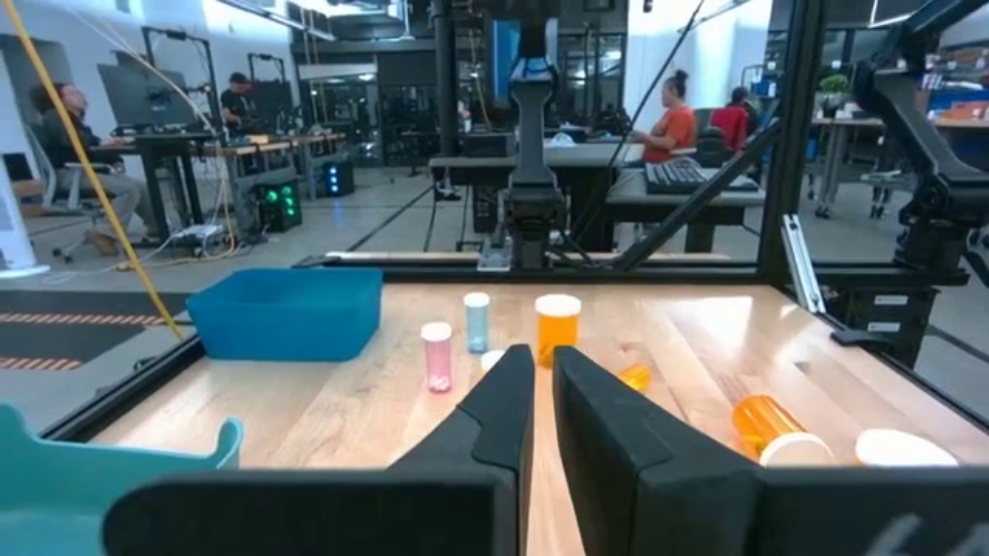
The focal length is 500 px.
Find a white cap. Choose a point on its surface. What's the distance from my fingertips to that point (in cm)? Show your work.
Where the fingertips would meet: at (544, 369), depth ≈ 11.0 cm
White cap: at (558, 306), depth ≈ 49.7 cm
Ahead = object depth - fingertip depth = 49.7 - 11.0 = 38.7 cm
Right of the fingertips ≈ 5.0 cm
Down from the fingertips ≈ 0.5 cm
Distance = √(ahead² + right² + down²) = √(38.7² + 5.0² + 0.5²) = 39.0 cm
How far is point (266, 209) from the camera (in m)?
4.70
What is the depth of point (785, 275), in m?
0.72
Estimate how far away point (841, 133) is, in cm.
487.0
